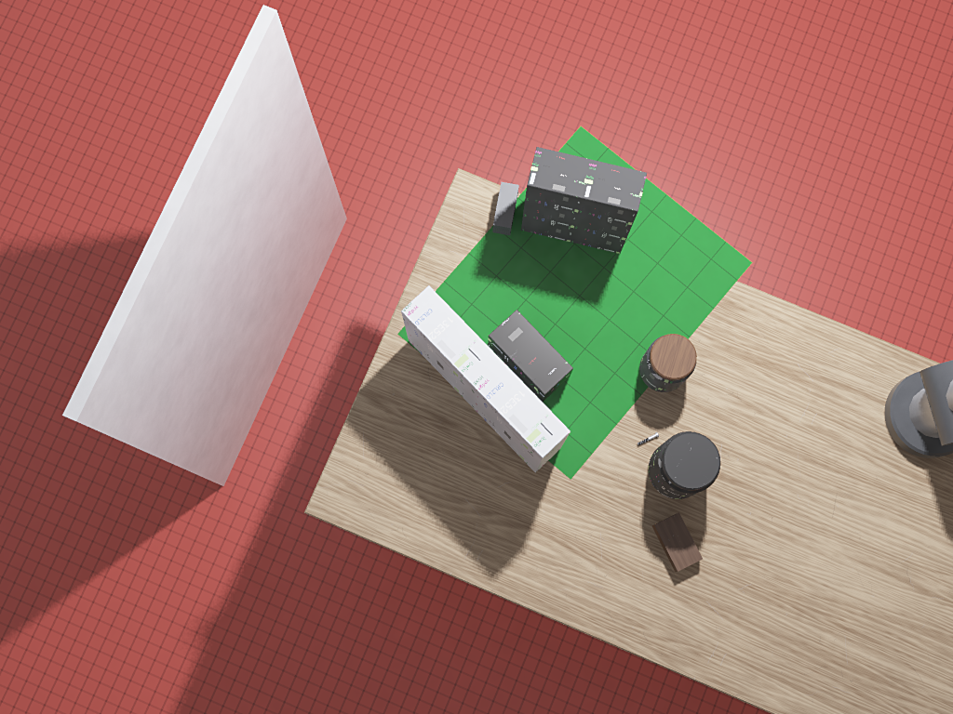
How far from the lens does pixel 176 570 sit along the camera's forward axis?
2.555 metres

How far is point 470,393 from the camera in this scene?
1843mm

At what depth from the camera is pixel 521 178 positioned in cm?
271.0

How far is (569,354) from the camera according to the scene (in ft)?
6.468

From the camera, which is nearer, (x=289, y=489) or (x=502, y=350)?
(x=502, y=350)

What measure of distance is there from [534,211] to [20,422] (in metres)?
1.298

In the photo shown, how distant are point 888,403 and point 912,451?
80 millimetres

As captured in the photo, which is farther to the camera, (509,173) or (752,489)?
(509,173)

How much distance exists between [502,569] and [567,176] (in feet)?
1.950

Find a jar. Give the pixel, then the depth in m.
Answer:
(668, 363), 1.858 m

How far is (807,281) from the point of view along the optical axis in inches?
105.06

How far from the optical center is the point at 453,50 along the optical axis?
2764mm

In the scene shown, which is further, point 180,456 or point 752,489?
point 180,456

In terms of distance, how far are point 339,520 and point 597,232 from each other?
585mm

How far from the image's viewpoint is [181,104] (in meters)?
2.740

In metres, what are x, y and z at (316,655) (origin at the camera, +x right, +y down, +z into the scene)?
(-0.317, 0.595, 2.524)

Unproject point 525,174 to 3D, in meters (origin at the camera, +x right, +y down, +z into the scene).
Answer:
(0.104, -0.391, 2.712)

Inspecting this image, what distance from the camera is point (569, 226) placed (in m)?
1.927
